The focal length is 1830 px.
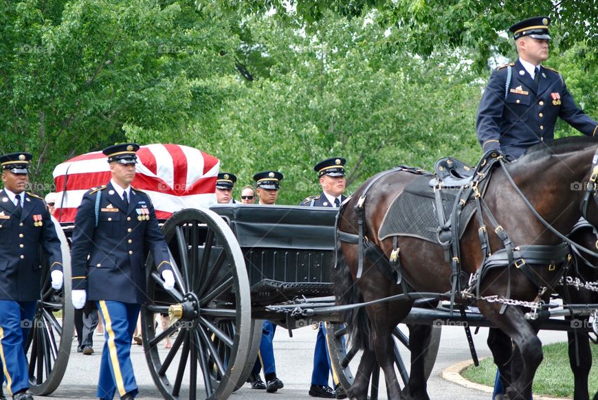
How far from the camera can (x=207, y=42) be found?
42.9 metres

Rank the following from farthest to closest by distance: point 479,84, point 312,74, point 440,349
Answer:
point 479,84 > point 312,74 > point 440,349

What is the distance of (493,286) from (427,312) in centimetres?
226

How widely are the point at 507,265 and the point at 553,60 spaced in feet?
148

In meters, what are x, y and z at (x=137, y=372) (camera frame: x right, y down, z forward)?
(-1.74, 1.86, 19.76)

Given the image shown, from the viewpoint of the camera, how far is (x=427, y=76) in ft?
177

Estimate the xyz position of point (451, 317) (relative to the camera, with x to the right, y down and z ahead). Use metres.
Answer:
(1.02, 0.79, 12.32)

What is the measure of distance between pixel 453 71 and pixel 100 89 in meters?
23.8

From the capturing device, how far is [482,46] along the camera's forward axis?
937 inches

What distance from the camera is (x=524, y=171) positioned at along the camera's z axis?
10.9 metres

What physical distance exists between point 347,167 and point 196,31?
8.00m

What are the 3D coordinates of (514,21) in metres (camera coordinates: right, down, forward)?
(2.73, -2.26, 23.25)

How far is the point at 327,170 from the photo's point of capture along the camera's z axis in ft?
60.4

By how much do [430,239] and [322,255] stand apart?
10.9ft

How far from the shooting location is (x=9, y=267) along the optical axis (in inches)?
615

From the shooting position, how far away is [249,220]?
48.0ft

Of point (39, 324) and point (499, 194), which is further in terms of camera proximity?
point (39, 324)

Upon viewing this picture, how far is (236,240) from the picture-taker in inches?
560

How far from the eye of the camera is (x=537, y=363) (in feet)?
33.6

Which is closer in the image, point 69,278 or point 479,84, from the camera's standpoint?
point 69,278

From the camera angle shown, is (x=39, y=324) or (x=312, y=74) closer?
(x=39, y=324)

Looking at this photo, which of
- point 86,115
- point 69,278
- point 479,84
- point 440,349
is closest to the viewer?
point 69,278

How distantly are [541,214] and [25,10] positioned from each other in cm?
2395
